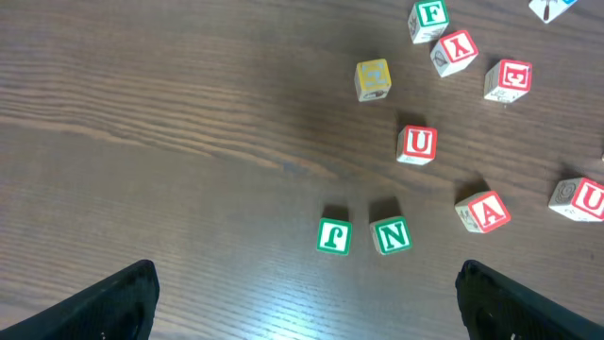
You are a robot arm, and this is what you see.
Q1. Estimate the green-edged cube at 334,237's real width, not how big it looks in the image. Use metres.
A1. 0.031 metres.

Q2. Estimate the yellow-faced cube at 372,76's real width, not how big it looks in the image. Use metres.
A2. 0.035 metres.

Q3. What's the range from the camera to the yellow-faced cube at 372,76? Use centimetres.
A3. 31.1 centimetres.

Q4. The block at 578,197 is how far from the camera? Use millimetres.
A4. 277 millimetres.

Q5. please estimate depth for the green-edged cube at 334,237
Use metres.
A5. 0.286 metres.

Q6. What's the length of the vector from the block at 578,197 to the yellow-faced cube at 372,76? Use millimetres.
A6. 220 millimetres.

